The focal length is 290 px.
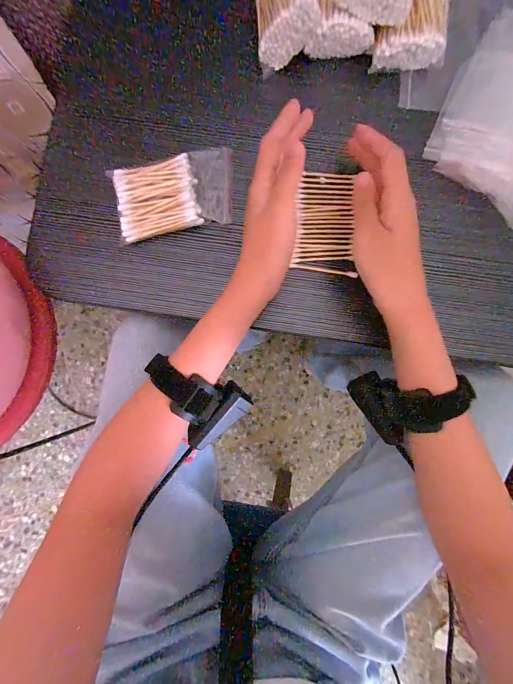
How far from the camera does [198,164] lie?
270 mm

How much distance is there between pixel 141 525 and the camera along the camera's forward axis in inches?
11.34

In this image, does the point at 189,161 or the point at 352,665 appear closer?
the point at 189,161

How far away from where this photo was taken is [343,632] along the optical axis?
30.6 centimetres

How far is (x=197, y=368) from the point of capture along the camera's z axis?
24.0 centimetres

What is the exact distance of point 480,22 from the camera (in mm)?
270

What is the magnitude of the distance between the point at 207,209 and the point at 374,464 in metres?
0.32

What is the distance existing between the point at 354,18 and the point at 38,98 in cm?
34.0

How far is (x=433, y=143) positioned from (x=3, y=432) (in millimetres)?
549

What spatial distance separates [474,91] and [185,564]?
0.55 m

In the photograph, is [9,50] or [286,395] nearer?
[9,50]

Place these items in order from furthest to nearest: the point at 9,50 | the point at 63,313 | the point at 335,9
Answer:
the point at 63,313 > the point at 9,50 > the point at 335,9

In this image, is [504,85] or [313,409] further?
[313,409]

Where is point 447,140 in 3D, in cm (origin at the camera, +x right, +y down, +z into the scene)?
(17.7, -18.6, 26.8)

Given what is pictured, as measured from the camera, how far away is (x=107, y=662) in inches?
11.03

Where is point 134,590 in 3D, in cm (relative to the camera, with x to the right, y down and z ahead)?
(-11.9, 24.2, 28.2)

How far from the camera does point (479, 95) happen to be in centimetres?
26.7

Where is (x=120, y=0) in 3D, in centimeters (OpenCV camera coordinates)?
(-13.3, -33.3, 28.3)

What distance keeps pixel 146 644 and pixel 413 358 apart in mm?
381

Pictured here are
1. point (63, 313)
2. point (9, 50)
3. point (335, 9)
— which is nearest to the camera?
point (335, 9)

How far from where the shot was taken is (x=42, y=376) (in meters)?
0.35

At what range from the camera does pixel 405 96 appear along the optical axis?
28.5 cm

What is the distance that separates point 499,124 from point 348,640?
525 millimetres
